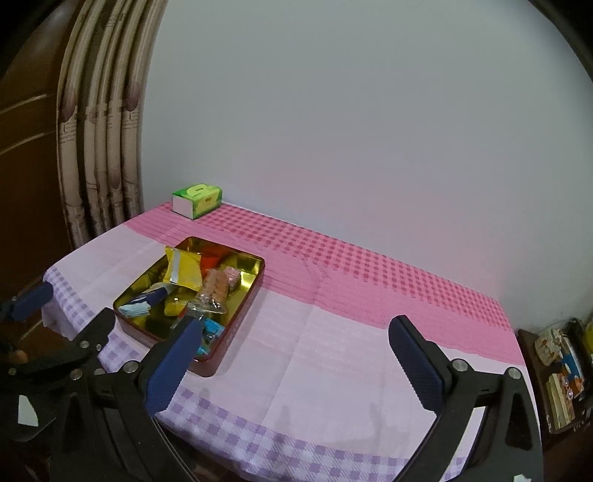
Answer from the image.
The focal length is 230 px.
Tell me the distance from the viewpoint to the surface at (150,268). Give it in millimetres. Answer in a sentence.
Answer:
It's 338 millimetres away.
Tell me the distance from the viewpoint to the surface at (252,315). Give it in millimetres. Answer in a sentence.
Answer:
It's 371 millimetres away.
Tell me the distance from the viewpoint to the surface at (311,214). Give it in millimetres. Answer in a sentence.
Answer:
It's 665 millimetres away.
Tell me the distance from the viewpoint to the surface at (166,392). Give it in millimetres. Answer in a sentence.
Answer:
It's 67 millimetres away.
